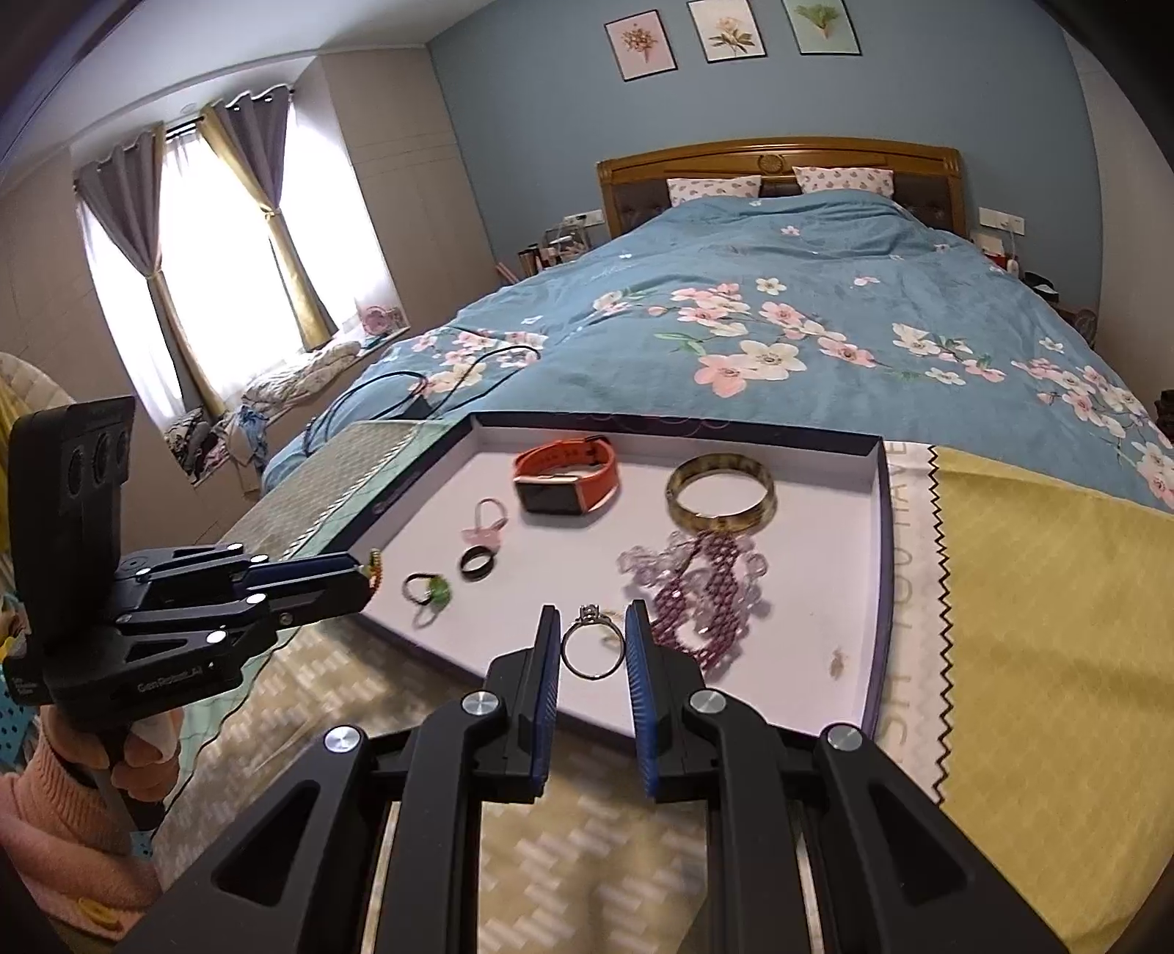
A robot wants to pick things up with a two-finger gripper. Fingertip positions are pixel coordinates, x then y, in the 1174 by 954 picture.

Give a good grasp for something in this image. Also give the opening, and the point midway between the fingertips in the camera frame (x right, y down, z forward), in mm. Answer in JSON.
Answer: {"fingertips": [[432, 561], [447, 625]], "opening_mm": 54, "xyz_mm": [-84, 46, 240]}

